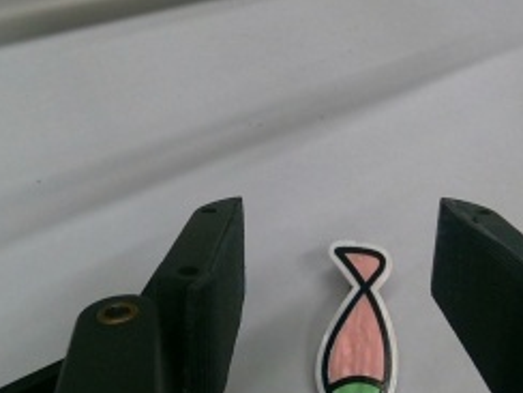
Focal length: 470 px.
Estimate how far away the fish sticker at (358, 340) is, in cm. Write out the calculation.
True size ~ 2.3 cm
Edge pixels: (324, 336), (394, 345)
Size in the image = sqrt((394 - 324)**2 + (345 - 336)**2) = 71 px
Distance = focal length * true size / size in the image = 470 * 2.3 / 71 = 15.2 cm
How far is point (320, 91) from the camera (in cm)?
18.6
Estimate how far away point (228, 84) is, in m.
0.175
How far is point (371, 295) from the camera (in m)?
0.152
